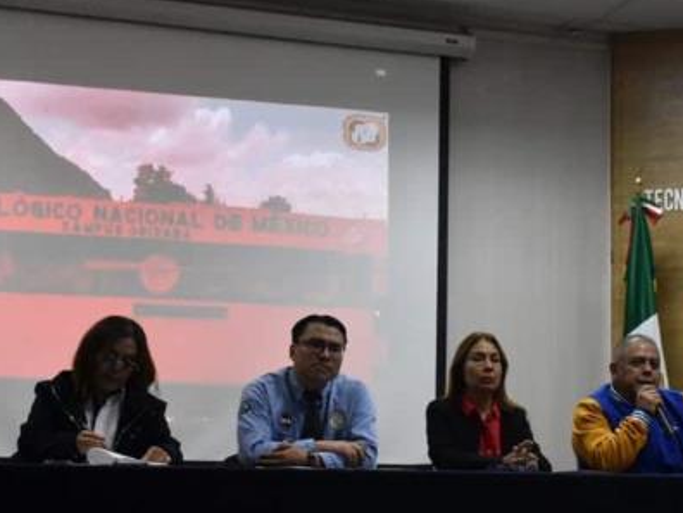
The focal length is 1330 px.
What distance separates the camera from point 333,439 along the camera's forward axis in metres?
3.81

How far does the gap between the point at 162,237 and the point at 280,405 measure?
2524mm

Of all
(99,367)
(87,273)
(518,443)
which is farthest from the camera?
(87,273)

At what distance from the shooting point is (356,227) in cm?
644

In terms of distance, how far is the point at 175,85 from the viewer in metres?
6.27

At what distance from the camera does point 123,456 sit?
10.6ft

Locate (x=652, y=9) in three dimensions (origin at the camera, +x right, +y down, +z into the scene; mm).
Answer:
(1519, -1206, 6412)

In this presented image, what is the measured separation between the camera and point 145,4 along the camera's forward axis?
240 inches

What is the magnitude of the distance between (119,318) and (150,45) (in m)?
2.98

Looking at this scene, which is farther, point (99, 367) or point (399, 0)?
point (399, 0)

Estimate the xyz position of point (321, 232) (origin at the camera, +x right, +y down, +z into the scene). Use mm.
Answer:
(-94, -116, 6393)

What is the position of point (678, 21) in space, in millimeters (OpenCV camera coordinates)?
(1692, -1179, 6584)

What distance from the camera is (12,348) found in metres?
5.92

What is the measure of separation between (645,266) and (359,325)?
143cm

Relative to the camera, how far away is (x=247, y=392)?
377cm

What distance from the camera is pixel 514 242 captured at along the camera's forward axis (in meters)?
6.74

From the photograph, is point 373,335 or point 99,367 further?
point 373,335

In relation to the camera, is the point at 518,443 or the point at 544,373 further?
the point at 544,373

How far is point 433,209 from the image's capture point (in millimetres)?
6526

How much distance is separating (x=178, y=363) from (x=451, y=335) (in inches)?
54.0

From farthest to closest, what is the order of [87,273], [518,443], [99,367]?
1. [87,273]
2. [518,443]
3. [99,367]

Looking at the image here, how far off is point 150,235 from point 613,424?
2964 mm

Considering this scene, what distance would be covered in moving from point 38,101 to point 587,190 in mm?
2777
